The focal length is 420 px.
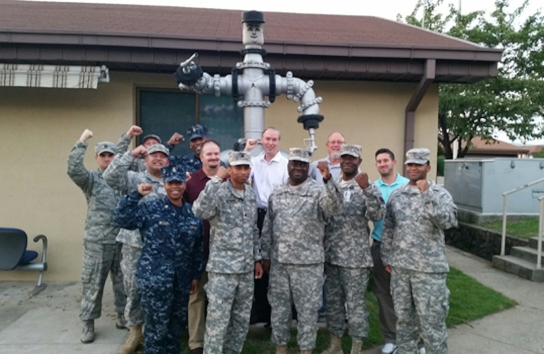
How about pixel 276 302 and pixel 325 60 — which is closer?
pixel 276 302

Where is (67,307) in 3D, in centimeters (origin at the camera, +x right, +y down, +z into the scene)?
(-221, 141, 450)

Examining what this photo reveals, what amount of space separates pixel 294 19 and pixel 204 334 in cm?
611

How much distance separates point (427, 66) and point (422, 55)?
14cm

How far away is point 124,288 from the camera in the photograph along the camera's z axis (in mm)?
3670

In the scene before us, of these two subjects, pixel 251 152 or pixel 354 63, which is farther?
pixel 354 63

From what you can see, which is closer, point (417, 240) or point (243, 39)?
point (417, 240)

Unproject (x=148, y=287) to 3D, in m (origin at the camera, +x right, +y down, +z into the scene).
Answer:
(-0.87, 0.78, 2.93)

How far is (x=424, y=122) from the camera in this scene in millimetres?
5633

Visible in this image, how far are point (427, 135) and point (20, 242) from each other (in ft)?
17.4

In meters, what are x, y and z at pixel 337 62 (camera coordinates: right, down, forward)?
(0.80, -1.40, 5.09)

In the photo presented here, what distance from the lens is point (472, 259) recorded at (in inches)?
283

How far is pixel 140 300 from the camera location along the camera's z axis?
3.00m

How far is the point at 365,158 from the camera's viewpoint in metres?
5.71

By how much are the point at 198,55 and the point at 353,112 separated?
2.19 meters

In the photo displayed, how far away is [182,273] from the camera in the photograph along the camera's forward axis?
121 inches

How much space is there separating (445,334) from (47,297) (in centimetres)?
427

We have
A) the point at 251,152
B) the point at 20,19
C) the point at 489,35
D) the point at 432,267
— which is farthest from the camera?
the point at 489,35

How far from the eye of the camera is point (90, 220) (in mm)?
3764

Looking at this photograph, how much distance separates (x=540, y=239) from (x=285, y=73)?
162 inches

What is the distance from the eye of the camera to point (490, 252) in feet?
23.5

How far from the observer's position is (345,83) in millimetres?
5629

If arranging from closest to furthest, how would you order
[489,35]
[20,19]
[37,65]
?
[37,65], [20,19], [489,35]
